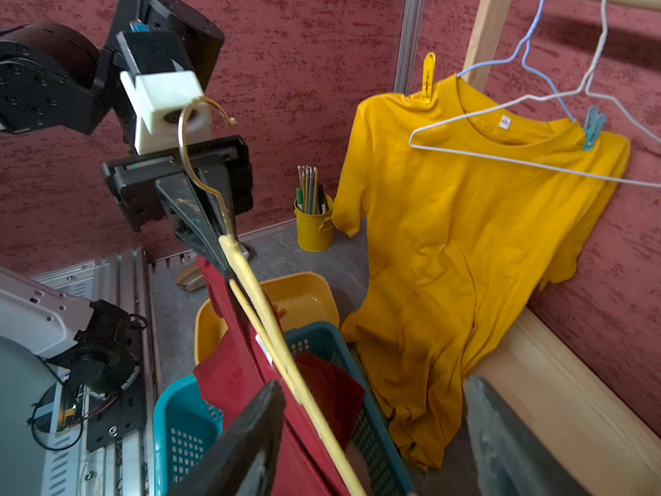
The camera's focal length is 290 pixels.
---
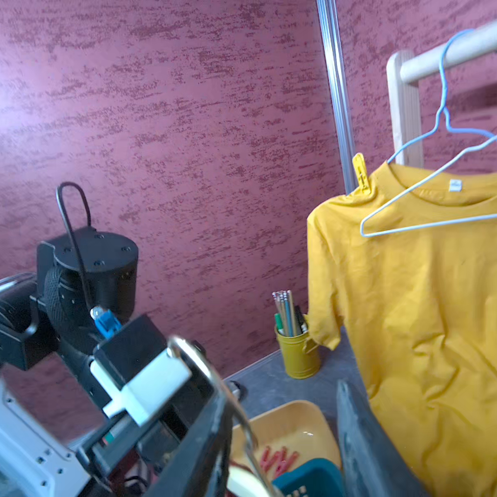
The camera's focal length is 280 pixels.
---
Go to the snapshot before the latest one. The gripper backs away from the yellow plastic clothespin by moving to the left.
